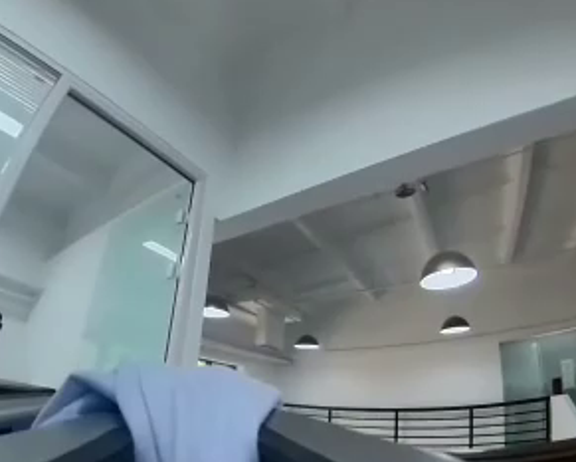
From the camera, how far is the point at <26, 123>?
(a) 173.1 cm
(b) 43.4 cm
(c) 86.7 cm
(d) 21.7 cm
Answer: c
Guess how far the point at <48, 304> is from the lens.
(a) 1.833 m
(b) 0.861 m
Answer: b
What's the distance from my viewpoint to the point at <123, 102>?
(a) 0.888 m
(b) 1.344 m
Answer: b
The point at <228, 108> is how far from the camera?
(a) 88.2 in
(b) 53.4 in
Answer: a
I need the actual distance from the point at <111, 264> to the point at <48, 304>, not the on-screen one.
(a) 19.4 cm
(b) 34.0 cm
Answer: b
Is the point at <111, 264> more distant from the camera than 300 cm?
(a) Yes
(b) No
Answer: b
